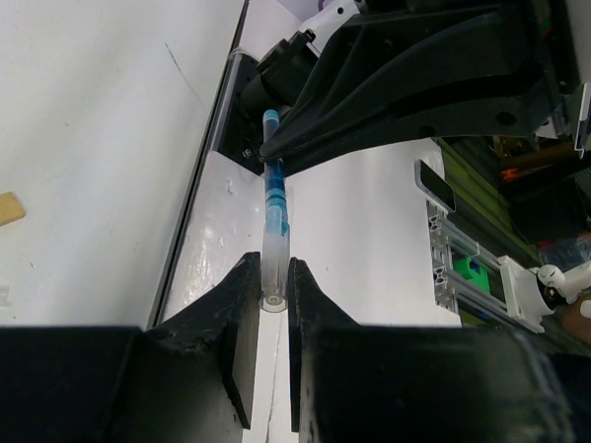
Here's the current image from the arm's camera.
Prompt: Could you check if the spot at (132, 163) is closer to the camera than 0.2 meters? Answer yes or no.
Response: No

Prompt: So which is further, the spot at (36, 224) or the spot at (136, 60)?
Response: The spot at (136, 60)

Prompt: Is distance camera to the spot at (133, 130) smaller than 0.2 meters? Answer yes or no.
Response: No

Prompt: Can you see whether the spot at (222, 148) or the spot at (458, 335) is farther from the camera?
Response: The spot at (222, 148)

